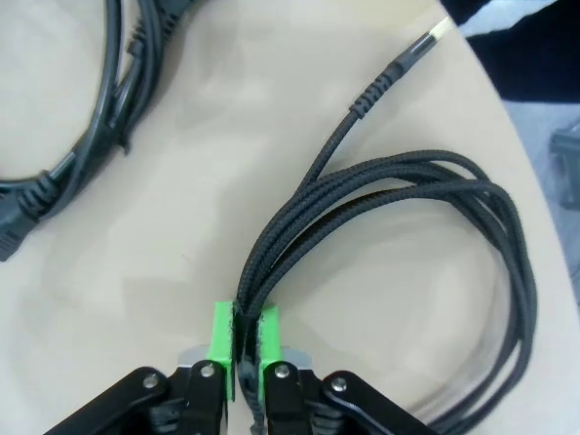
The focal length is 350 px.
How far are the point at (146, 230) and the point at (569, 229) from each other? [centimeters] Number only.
152.4
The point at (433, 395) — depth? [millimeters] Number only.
178
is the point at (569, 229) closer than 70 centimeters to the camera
No.
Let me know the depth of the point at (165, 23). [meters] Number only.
0.104
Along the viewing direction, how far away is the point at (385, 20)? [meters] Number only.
0.127
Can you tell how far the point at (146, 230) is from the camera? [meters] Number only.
0.142
